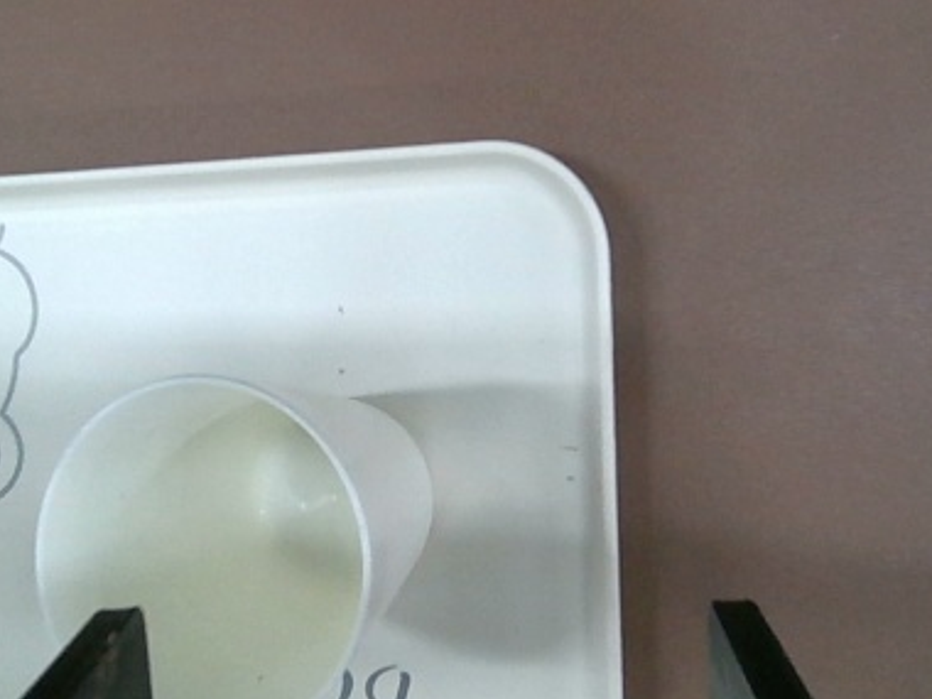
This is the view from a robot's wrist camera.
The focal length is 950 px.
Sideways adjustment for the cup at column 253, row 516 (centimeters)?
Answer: 5.9 cm to the left
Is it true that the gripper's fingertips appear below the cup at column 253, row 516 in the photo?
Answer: yes
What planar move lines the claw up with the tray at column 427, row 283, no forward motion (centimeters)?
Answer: 0.6 cm to the left, 4.5 cm up
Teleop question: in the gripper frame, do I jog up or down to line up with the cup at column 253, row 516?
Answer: down
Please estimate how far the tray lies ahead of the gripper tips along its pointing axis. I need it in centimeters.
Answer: 11.6 cm
